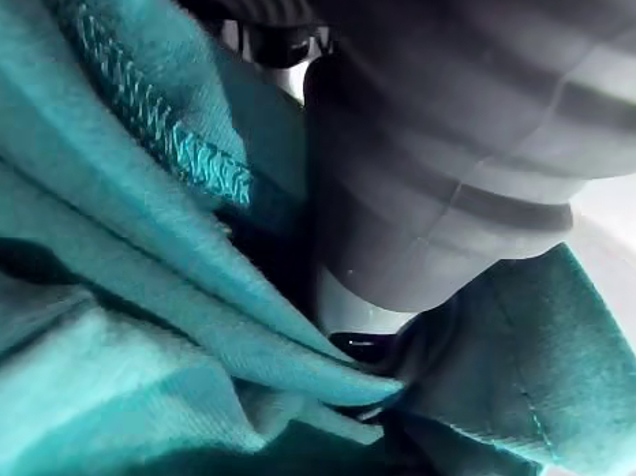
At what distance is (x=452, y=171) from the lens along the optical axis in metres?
0.060

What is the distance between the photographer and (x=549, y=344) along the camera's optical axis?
0.070 meters

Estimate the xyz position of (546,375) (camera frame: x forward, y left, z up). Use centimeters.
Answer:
(7.0, -3.9, -2.3)

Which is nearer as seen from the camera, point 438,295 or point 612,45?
point 612,45

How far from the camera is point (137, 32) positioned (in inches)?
2.70

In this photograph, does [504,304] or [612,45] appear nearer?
[612,45]

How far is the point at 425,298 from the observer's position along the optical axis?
0.073 meters

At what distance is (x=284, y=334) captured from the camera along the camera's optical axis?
74 mm

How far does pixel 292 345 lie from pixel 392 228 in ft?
0.091

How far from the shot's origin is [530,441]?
72 millimetres

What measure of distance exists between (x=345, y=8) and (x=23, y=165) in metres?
0.053

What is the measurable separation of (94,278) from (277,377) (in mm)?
34

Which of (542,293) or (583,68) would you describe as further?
(542,293)

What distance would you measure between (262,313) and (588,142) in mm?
55

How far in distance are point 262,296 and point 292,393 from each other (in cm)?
2.0

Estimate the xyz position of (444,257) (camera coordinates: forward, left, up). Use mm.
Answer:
(65, -20, -3)

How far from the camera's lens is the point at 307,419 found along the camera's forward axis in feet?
0.256

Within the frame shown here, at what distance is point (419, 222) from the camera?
2.45 inches

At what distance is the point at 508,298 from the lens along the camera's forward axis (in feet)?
0.250

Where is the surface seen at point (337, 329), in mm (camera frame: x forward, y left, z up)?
(80, -4, -18)
